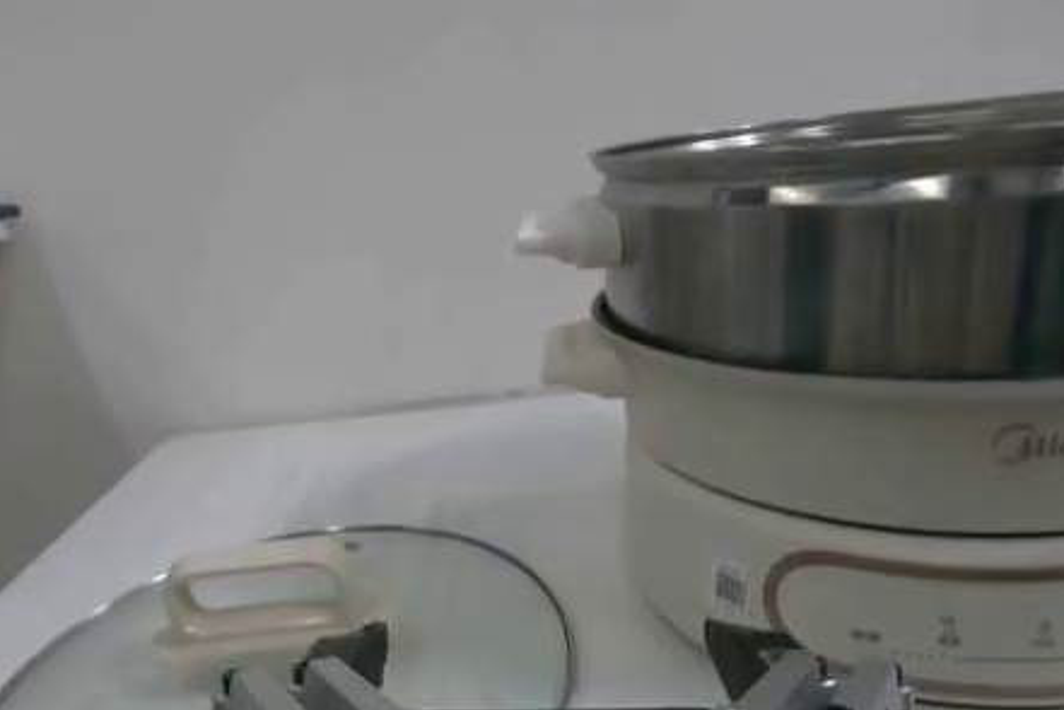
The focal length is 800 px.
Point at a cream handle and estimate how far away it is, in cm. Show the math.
Pixel: (324, 617)
Endpoints: (162, 592), (353, 584)
Apparent span = √((353 - 162)² + (592 - 584)²) = 191 px
Real span ≈ 8.9 cm
Depth = focal length · real span / apparent span = 800 · 8.9 / 191 = 37.3 cm
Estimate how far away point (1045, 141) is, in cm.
21.6
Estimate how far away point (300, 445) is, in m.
0.687
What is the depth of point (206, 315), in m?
0.717
